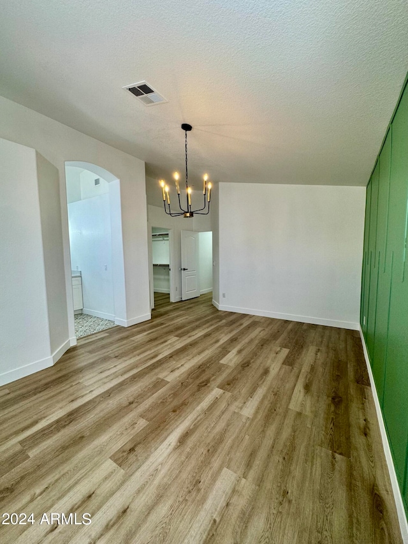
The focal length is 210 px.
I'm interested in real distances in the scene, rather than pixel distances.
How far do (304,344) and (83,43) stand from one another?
4.33m

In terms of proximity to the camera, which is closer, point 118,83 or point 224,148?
point 118,83

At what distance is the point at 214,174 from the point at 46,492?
486 cm

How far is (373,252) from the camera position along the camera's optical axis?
2.67 meters

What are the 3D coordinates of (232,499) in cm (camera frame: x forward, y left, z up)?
(128, -17, -135)

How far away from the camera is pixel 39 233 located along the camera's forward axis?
268 cm

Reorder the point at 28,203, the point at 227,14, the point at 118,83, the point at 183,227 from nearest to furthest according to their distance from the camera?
the point at 227,14 → the point at 118,83 → the point at 28,203 → the point at 183,227

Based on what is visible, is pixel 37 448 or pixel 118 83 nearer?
pixel 37 448

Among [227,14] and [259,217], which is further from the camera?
[259,217]

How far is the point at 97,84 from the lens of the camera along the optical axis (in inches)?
83.5

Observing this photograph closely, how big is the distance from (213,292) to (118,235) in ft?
9.85

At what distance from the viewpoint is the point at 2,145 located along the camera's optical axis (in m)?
2.32

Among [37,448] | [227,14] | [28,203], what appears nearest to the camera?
[227,14]

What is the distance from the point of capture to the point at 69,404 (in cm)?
211

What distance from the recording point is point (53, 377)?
2576 millimetres

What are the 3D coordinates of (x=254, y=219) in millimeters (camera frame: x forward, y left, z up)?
(4930, -1149, 1215)

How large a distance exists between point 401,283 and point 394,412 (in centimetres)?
85

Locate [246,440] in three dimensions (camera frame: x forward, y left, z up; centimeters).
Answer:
(169, -33, -133)

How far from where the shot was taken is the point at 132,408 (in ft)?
6.68

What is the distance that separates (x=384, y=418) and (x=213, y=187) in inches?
204

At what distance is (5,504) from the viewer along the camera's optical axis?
1.25 meters

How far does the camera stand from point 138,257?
14.3 feet

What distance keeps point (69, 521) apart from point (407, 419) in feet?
6.27
